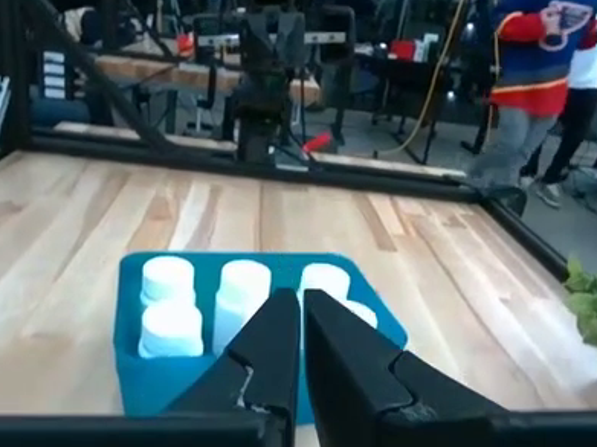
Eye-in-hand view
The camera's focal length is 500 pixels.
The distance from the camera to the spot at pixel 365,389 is 0.066 metres.
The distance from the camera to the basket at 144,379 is 0.274 metres.
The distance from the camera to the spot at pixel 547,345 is 0.470 metres.
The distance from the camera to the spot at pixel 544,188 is 3.852 metres.
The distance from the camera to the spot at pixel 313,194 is 0.747 metres.
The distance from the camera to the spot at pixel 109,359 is 0.357 metres.
